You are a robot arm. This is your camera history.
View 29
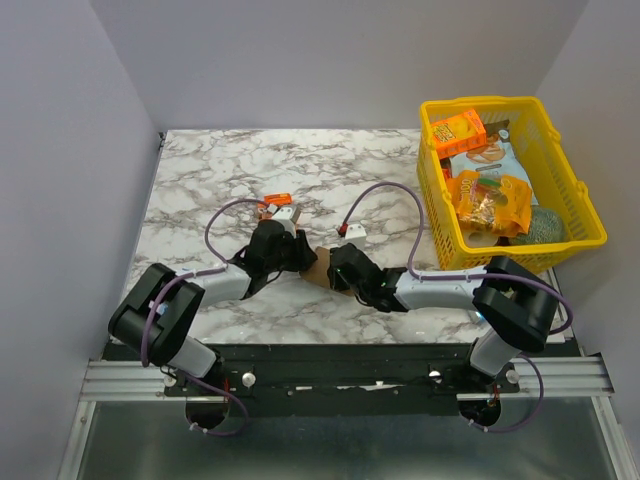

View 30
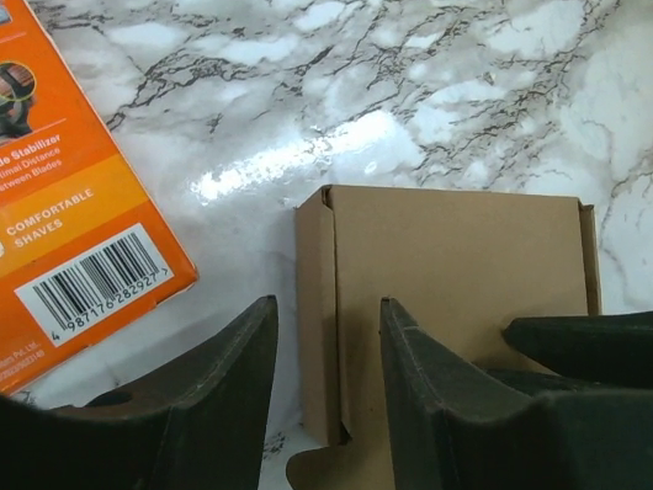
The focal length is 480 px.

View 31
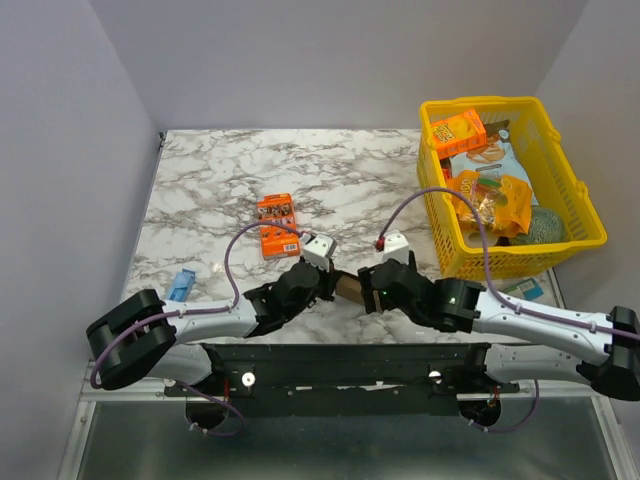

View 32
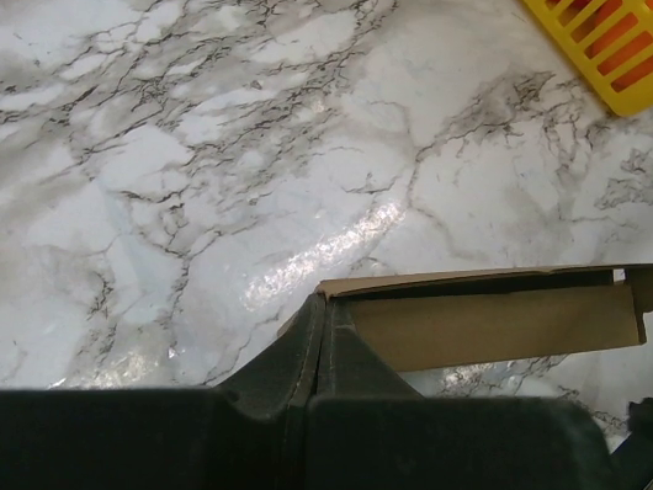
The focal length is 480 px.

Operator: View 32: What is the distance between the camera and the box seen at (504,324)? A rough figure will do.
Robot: 16 cm.
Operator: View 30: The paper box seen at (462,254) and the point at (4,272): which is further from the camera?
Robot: The paper box seen at (462,254).
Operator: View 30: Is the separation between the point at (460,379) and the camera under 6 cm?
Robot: Nope.
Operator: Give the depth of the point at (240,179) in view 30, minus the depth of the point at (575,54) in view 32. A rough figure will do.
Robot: -14 cm.
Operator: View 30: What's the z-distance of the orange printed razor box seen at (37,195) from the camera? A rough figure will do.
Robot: 13 cm.
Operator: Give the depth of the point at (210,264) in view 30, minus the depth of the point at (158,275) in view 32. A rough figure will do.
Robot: -6 cm.
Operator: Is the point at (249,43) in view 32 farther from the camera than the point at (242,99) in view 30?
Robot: Yep.
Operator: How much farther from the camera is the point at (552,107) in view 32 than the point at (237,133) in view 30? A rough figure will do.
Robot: 14 cm.
